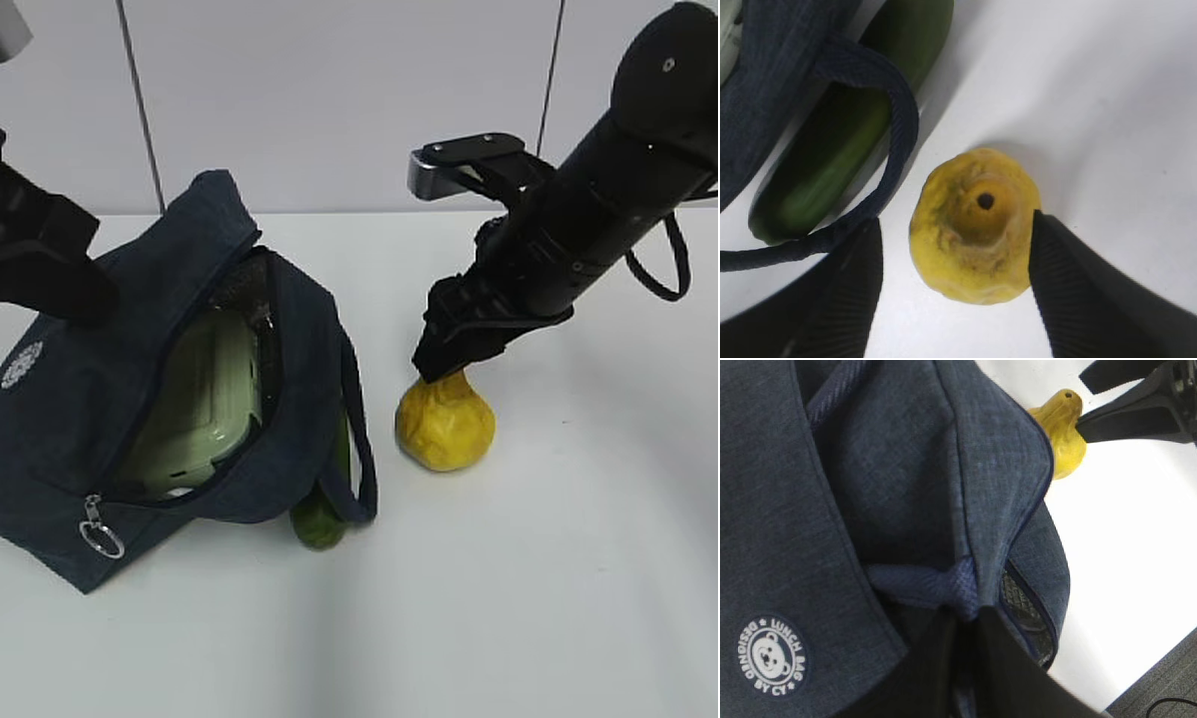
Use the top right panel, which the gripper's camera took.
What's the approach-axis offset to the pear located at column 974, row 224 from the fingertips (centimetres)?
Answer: 2.8
